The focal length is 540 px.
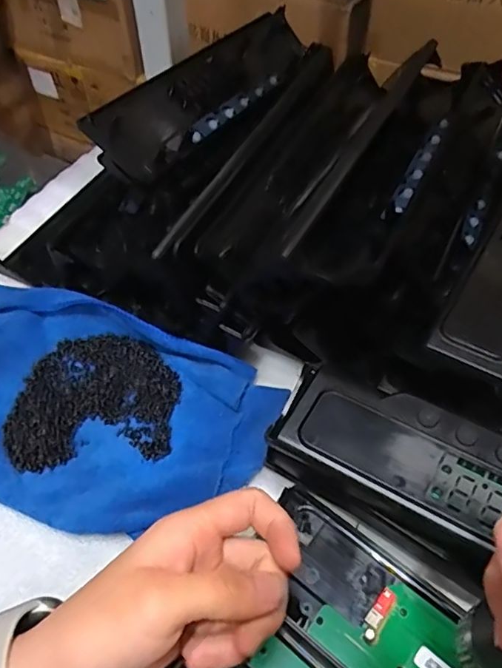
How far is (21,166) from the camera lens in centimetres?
76.3

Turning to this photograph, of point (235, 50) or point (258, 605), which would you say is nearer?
point (258, 605)

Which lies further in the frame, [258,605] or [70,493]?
[70,493]

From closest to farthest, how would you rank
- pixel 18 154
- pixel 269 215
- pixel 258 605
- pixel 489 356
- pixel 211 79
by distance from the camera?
1. pixel 258 605
2. pixel 489 356
3. pixel 269 215
4. pixel 211 79
5. pixel 18 154

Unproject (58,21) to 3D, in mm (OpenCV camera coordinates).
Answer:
(-535, -870, 1501)

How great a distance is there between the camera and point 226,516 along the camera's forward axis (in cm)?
25.9

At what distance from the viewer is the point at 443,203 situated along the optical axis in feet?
1.206

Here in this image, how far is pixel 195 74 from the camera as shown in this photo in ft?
1.411

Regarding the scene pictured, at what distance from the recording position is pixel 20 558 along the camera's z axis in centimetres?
32.8

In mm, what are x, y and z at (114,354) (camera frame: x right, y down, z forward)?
(-103, 16, 407)

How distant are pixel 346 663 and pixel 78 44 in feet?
5.330

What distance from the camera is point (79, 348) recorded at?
0.413 meters

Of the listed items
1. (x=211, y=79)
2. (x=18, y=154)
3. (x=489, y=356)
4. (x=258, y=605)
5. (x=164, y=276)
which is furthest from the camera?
(x=18, y=154)

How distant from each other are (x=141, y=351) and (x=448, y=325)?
222mm

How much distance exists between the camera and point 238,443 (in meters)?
0.362

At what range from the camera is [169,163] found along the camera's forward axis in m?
0.368

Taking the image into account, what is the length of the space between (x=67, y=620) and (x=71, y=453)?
14.9 centimetres

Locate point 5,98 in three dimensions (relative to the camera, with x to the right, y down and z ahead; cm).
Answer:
(-74.9, -71.9, 165.0)

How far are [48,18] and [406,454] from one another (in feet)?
5.443

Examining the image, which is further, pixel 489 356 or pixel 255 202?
pixel 255 202

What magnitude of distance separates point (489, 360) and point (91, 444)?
25.5cm

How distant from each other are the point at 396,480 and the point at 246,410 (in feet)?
0.391

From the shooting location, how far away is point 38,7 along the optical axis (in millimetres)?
1467
